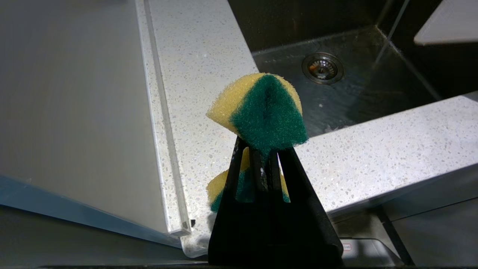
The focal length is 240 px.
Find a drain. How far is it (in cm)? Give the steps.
Position in the image: (322, 69)
Opposite edges: (302, 68), (342, 68)
Size in the image = 342 - 302 = 40 px
True size ~ 11.7 cm
Depth = focal length * true size / size in the image = 240 * 11.7 / 40 = 70.2 cm
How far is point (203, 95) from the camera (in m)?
0.380
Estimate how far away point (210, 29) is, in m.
0.460
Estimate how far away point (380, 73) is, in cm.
68.4
